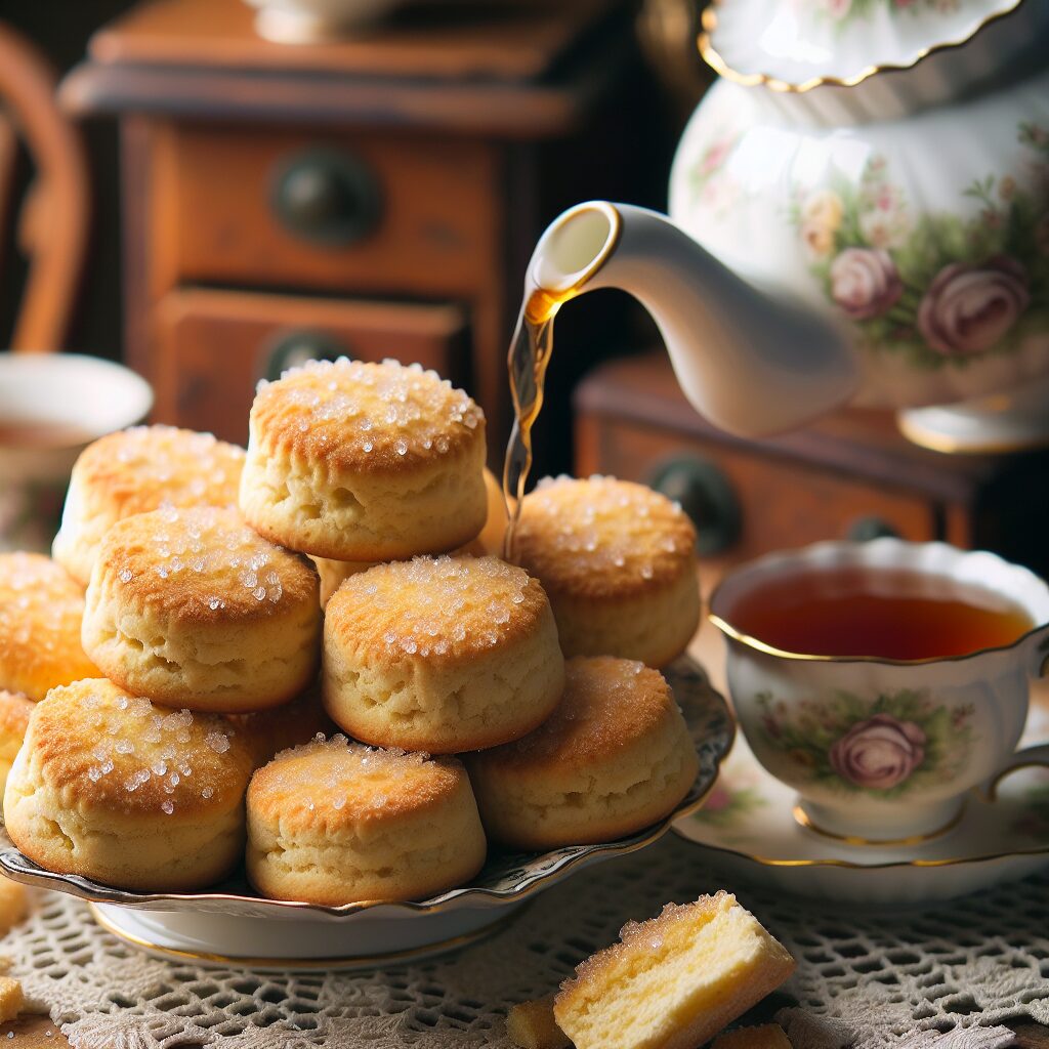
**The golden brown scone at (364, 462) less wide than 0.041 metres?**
no

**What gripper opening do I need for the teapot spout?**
roughly 0.031 metres

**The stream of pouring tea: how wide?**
roughly 0.008 metres

